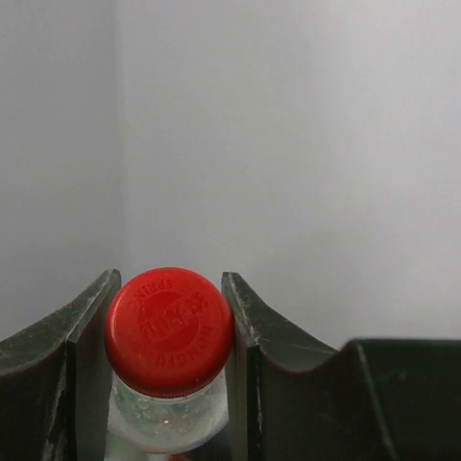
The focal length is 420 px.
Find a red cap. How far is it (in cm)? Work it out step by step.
Location: (170, 326)
Opposite edges: (169, 267), (169, 397)
Size in the image = 397 - 267 = 130 px
Actual size ~ 3.2 cm
Distance from the camera = focal length * actual size / size in the image = 420 * 3.2 / 130 = 10.3 cm
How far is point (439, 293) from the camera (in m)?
0.29
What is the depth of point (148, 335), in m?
0.10
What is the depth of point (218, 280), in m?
0.49
